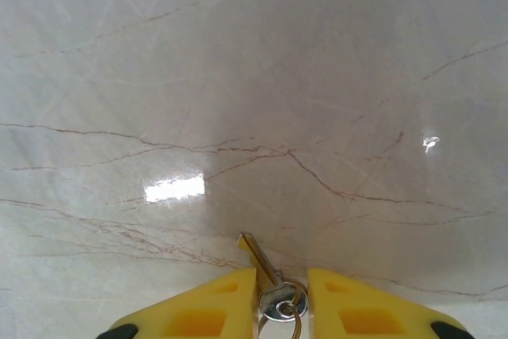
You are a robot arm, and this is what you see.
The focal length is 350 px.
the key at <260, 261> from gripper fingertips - 1.0 centimetres.
